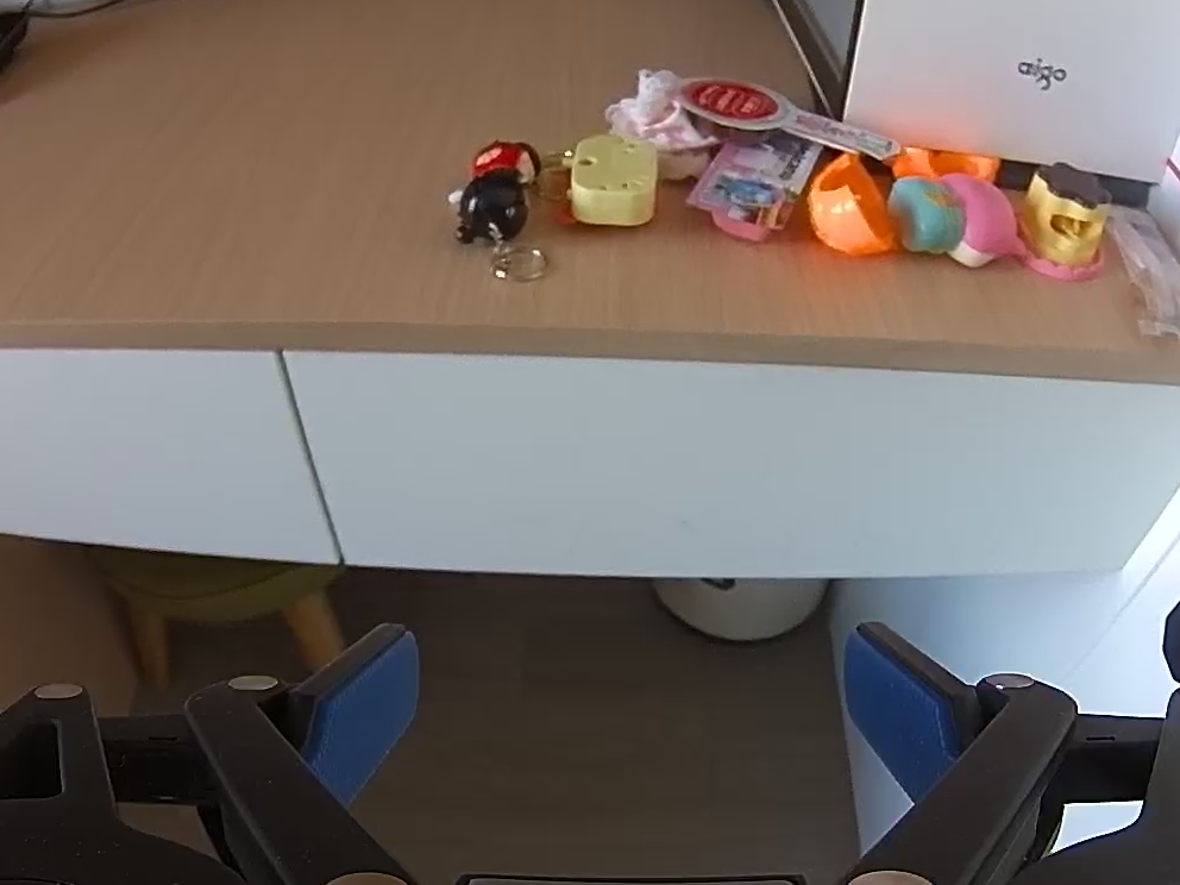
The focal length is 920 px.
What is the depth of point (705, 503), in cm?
44.2
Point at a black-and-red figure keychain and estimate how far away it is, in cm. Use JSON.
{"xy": [495, 202], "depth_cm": 38.8}
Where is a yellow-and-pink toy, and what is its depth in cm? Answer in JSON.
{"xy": [1068, 220], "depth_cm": 40.3}
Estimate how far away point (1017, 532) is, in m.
0.47
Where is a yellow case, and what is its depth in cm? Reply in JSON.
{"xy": [616, 181], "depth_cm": 39.7}
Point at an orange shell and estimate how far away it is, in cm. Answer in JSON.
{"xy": [846, 208], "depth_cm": 38.6}
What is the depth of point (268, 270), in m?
0.39
